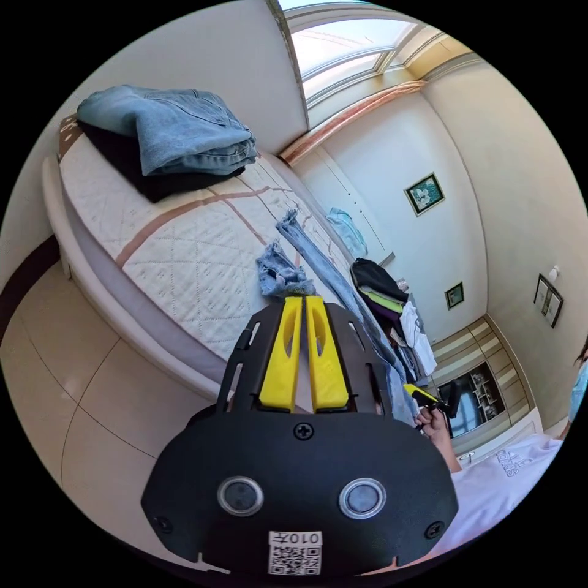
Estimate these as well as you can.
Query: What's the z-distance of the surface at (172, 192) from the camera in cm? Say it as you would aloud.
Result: twenty-two centimetres
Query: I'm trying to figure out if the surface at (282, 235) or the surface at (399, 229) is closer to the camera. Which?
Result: the surface at (282, 235)
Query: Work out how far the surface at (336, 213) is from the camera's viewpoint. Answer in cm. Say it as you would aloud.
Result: two hundred sixty-two centimetres
